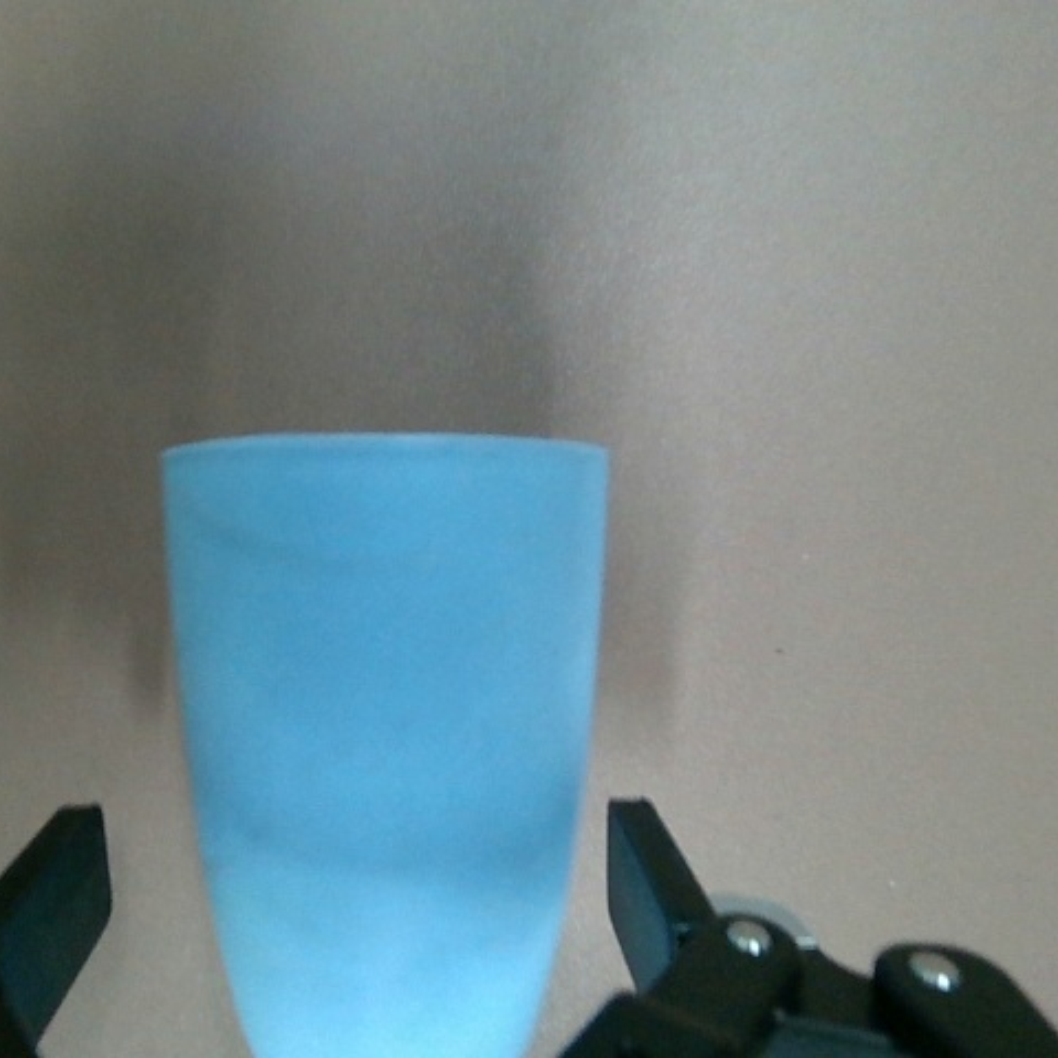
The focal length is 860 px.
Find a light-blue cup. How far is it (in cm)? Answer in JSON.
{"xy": [389, 594], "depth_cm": 14.0}
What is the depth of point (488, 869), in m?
0.147
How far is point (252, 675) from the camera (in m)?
0.145
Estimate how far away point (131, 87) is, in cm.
20.4
